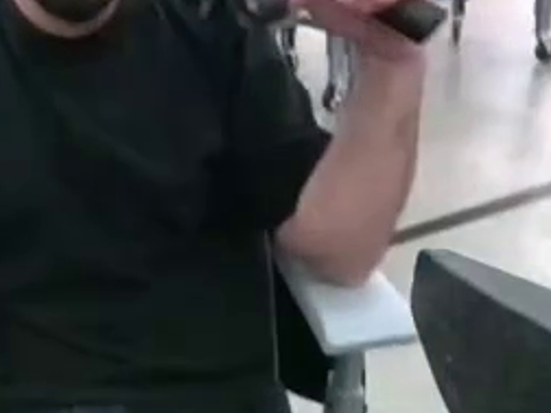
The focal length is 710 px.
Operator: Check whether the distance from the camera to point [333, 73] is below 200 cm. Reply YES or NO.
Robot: NO
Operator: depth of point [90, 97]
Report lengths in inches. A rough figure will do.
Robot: approximately 25 in
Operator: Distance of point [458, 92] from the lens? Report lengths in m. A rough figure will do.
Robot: approximately 3.58 m
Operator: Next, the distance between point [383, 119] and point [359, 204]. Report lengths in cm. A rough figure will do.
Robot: approximately 9 cm
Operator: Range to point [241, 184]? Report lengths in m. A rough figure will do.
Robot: approximately 0.69 m
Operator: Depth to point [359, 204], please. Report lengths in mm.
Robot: approximately 626 mm
